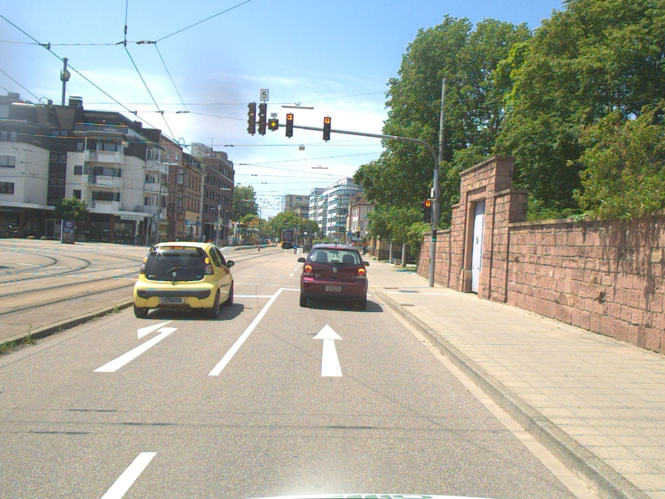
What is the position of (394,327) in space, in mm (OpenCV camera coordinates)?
(1151, 1392, 12500)

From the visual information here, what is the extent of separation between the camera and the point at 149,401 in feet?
21.5

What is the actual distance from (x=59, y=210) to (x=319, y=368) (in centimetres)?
7343

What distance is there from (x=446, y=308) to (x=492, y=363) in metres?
7.05

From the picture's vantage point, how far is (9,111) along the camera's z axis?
77706 mm

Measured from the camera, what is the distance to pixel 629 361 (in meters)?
8.53

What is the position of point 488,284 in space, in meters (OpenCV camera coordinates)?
(4.43, 0.95, 18.99)

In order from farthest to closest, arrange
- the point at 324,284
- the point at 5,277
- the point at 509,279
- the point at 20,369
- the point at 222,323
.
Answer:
the point at 5,277 > the point at 509,279 > the point at 324,284 > the point at 222,323 > the point at 20,369

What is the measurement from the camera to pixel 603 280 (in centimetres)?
1144

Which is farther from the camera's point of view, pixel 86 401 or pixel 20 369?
pixel 20 369

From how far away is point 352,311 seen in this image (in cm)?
1529

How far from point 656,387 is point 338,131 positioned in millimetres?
19284

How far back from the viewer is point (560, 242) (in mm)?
13621

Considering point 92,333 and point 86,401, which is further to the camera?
point 92,333

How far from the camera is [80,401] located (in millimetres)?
6487

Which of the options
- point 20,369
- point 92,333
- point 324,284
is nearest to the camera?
point 20,369

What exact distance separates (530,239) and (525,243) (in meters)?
0.49

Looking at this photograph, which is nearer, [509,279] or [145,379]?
[145,379]

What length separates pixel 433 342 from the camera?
10.7 m

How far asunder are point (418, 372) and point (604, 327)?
489 centimetres

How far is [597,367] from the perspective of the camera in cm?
805

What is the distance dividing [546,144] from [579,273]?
1210 cm

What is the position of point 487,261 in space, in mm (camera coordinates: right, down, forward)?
(4455, 324, 19184)
